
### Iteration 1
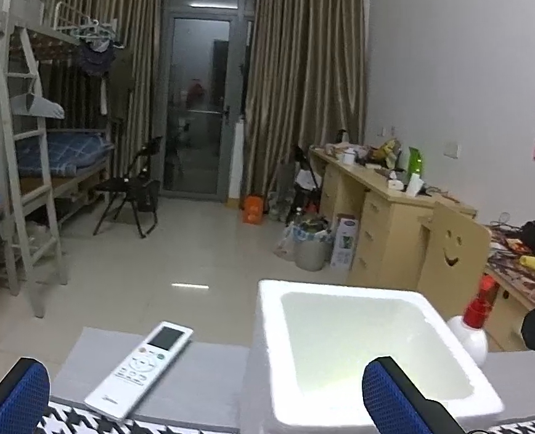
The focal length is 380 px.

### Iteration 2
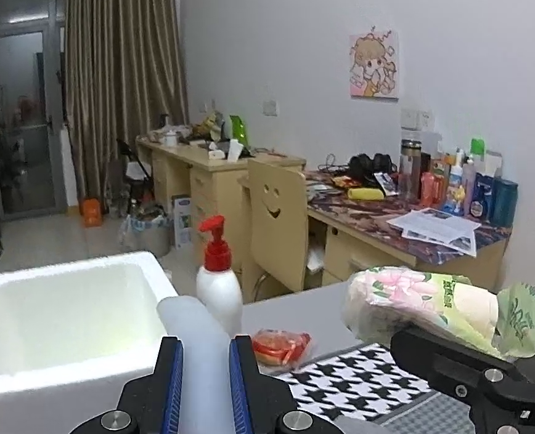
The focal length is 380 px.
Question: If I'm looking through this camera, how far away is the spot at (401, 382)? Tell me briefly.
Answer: Around 0.4 m.

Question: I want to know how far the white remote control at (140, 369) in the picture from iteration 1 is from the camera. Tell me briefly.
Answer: Estimated at 0.4 m.

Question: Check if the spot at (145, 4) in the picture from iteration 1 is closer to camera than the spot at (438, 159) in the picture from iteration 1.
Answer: no

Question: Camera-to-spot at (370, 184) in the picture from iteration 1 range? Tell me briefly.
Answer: 2.1 m from the camera.

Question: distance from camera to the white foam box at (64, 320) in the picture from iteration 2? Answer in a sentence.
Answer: The depth is 0.3 m.

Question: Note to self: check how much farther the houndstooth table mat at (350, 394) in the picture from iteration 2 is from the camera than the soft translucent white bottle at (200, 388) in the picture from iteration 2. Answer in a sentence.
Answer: The houndstooth table mat at (350, 394) in the picture from iteration 2 is 0.3 m farther back.

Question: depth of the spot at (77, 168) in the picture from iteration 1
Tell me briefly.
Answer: Looks like 2.8 m.

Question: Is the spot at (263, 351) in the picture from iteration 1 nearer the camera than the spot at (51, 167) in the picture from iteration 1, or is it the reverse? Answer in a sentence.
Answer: The spot at (263, 351) in the picture from iteration 1 is the nearer one.

